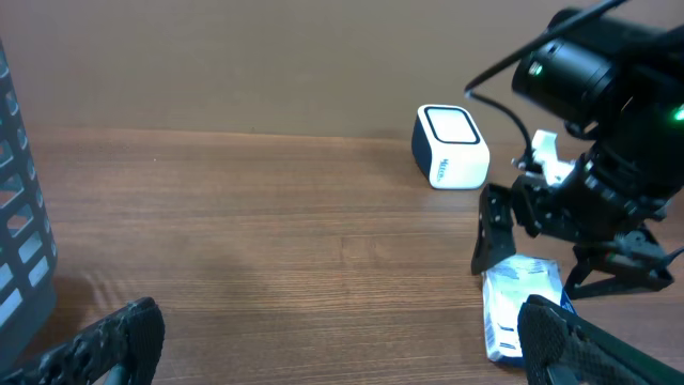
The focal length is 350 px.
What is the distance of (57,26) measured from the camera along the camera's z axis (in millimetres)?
489

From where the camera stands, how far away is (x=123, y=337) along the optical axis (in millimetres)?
76

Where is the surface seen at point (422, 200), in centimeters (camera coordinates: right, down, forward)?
(10.9, 1.0, 47.5)

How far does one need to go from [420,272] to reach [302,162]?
0.262m

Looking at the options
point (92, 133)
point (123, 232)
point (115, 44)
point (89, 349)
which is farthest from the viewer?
point (92, 133)

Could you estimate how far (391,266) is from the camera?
35.9 cm

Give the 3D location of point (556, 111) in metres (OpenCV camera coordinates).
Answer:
(0.156, -0.060, 0.252)

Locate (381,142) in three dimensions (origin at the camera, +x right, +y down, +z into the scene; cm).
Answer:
(6.8, -9.0, 62.0)

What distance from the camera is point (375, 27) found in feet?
1.757

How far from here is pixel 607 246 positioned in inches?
9.96

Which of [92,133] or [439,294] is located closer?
[439,294]

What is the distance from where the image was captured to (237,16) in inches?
19.96

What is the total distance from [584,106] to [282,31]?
0.429 m

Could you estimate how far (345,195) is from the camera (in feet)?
1.534

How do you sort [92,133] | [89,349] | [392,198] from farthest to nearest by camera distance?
[92,133] → [392,198] → [89,349]

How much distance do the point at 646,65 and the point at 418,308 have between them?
0.793 feet

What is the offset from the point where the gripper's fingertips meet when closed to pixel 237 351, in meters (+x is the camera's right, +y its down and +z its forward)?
(-0.079, 0.087, 0.169)

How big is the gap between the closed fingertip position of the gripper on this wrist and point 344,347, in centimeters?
20.2

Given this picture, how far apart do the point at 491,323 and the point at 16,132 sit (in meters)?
0.362

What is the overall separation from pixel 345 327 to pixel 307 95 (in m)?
0.407

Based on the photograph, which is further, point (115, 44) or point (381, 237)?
point (115, 44)

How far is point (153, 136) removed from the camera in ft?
1.844

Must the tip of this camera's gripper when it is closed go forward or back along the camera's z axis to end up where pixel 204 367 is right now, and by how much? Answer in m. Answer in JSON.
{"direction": "forward", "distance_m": 0.156}

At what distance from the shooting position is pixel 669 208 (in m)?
0.522

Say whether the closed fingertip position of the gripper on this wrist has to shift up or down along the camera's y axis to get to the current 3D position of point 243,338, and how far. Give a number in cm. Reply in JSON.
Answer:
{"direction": "down", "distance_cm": 8.1}

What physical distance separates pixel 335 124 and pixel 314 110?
0.044 m
